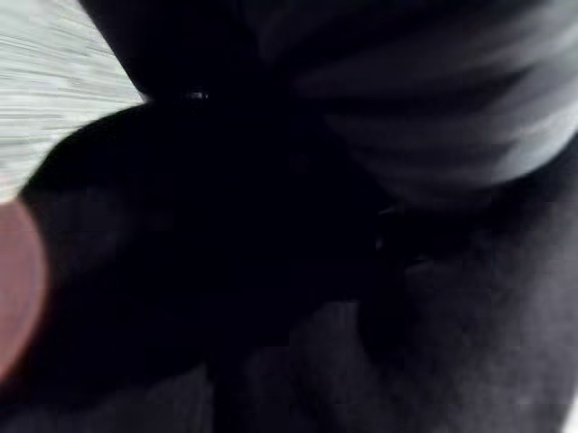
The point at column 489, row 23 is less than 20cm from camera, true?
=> Yes
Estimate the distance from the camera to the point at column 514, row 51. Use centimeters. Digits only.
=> 7.8
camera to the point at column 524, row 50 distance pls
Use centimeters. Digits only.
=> 7.7
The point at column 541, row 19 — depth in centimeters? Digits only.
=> 7.0
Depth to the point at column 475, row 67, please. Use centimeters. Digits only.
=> 8.3
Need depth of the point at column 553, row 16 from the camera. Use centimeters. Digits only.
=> 7.0
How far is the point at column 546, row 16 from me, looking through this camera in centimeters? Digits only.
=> 6.9
